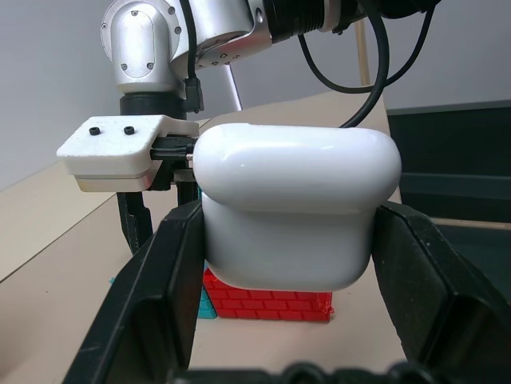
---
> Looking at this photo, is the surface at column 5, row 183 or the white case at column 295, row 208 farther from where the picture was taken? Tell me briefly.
I'd go with the surface at column 5, row 183.
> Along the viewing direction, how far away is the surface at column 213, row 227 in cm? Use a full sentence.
The camera is 8.7 cm from the surface at column 213, row 227.
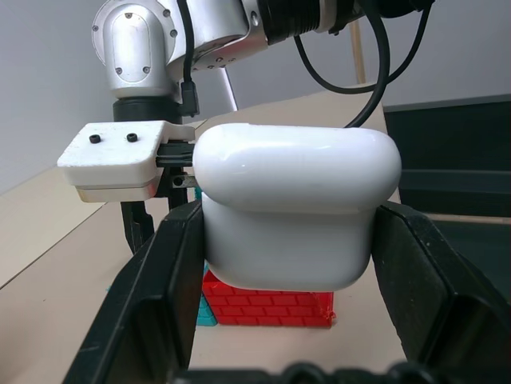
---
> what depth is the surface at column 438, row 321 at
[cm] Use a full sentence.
The camera is 6.1 cm from the surface at column 438, row 321.
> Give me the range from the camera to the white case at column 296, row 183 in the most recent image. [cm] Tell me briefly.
Looks like 7.2 cm.
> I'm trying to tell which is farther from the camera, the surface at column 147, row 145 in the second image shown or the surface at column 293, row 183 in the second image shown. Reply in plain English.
The surface at column 147, row 145 in the second image shown, I'd say.
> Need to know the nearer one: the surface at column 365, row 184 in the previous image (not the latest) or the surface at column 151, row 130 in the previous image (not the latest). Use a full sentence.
The nearer one is the surface at column 365, row 184 in the previous image (not the latest).
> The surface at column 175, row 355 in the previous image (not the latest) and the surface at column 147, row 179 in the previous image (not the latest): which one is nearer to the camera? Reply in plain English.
The surface at column 175, row 355 in the previous image (not the latest), by the look of it.
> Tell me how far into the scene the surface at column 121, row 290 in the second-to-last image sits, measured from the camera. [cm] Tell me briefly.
The depth is 6.2 cm.
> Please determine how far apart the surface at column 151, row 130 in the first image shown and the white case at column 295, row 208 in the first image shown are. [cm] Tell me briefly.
They're about 11.6 cm apart.
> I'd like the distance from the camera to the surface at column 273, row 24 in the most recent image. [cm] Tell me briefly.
Depth: 22.8 cm.
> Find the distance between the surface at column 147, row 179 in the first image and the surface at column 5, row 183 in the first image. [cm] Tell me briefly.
It comes to 71.6 cm.
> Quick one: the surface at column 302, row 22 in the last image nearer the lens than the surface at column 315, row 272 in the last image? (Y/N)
N
